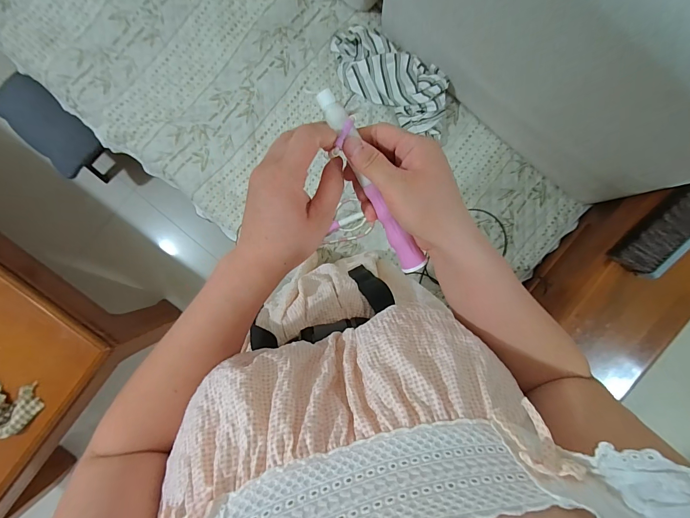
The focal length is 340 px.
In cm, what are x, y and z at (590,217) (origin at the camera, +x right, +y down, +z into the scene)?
(68.8, -11.7, 94.6)

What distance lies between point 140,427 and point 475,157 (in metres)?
0.96

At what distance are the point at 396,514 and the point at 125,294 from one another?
1.54 m

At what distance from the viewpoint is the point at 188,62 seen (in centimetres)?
90.9

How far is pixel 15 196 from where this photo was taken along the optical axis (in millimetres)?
1502

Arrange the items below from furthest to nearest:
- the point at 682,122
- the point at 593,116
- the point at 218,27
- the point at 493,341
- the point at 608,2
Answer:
1. the point at 218,27
2. the point at 593,116
3. the point at 682,122
4. the point at 608,2
5. the point at 493,341

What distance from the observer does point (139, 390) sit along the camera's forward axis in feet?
0.90

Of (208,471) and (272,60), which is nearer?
(208,471)

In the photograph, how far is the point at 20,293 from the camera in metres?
0.81

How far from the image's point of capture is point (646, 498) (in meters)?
0.16

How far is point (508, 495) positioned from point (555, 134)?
0.88m

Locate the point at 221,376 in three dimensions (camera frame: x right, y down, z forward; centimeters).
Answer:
(-9.2, 8.7, 25.2)

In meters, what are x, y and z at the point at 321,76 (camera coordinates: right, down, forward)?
(-0.065, -0.500, 0.925)

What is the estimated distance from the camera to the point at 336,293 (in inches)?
16.56

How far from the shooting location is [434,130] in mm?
915

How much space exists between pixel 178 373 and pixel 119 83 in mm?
971

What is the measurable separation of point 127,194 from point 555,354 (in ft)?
4.96

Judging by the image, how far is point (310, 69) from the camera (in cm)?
92.0

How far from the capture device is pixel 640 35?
1.721 ft

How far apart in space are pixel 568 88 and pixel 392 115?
41.0 centimetres

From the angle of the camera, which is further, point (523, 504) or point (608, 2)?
point (608, 2)

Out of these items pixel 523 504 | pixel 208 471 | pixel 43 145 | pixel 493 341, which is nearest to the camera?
pixel 523 504

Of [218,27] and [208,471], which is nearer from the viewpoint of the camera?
[208,471]
